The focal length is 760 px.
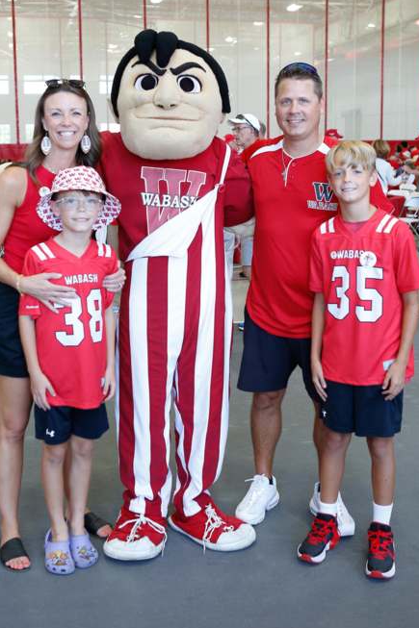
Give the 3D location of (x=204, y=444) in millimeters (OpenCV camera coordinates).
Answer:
(-17, 451, 2632)

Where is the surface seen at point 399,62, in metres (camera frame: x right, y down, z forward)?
(4.68, -6.22, 19.01)

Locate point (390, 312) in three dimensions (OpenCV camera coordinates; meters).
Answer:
(0.56, -0.01, 2.39)

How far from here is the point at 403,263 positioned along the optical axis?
236cm

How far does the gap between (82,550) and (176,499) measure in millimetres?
395

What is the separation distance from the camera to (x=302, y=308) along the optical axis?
2.65 metres

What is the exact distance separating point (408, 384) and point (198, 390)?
2265 millimetres

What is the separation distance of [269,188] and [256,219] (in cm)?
13

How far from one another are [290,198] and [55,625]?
153 centimetres

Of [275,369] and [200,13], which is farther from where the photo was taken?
[200,13]

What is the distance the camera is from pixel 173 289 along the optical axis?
8.21 feet

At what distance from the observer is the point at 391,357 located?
2410 mm

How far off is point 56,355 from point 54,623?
77 cm

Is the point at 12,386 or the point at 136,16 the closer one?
the point at 12,386

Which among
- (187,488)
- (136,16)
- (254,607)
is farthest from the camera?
(136,16)

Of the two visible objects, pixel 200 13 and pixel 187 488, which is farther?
pixel 200 13

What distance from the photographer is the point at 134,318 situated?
2.53m

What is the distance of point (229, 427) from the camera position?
385 centimetres

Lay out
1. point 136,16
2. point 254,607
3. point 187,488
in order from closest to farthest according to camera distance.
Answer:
point 254,607 < point 187,488 < point 136,16

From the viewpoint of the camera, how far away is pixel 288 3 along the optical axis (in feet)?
59.7

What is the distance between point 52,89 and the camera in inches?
95.0

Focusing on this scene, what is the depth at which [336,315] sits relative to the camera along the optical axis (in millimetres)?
2433

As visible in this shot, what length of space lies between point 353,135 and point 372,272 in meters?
17.9
